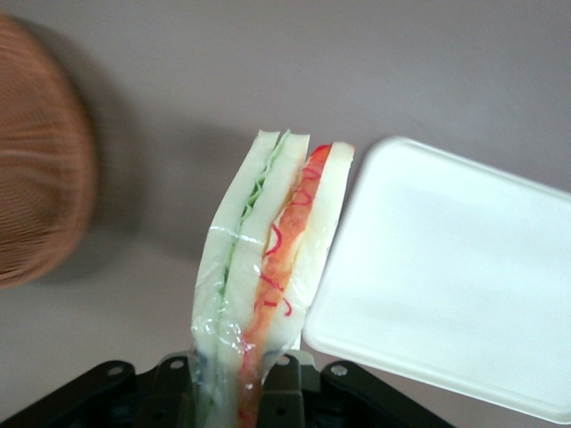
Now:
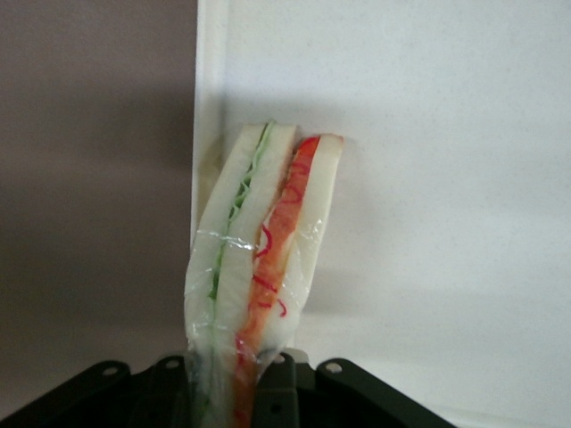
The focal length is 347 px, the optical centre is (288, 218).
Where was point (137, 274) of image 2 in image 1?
hidden
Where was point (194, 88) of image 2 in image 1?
[348, 193]
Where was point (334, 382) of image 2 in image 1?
on the gripper
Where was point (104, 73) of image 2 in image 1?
hidden
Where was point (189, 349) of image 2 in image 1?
on the gripper
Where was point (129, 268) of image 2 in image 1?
hidden
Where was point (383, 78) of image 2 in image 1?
[432, 205]
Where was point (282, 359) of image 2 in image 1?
on the gripper
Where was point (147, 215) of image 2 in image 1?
hidden
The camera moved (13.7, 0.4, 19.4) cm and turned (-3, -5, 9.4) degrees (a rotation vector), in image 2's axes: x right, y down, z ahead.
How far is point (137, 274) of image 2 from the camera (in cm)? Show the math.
Match in image 1: hidden, so can't triangulate
Depth by eye ≈ 21.2 cm
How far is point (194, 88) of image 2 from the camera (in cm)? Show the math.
Match in image 1: (348, 193)
Lens distortion: small
With the camera's turn undone = (348, 193) rotated by (3, 5, -9.4) degrees = (374, 162)
Disparity in x = 374 − 194 = 180 px
Pixels from centre = 374 − 288 = 86 px
Depth = (focal length × move right − pixels from centre × move ahead) / disparity = (347 × 13.7 − 86 × 19.4) / 180 = (4753.9 − 1668.4) / 180 = 3085.5 / 180 = 17.1 cm
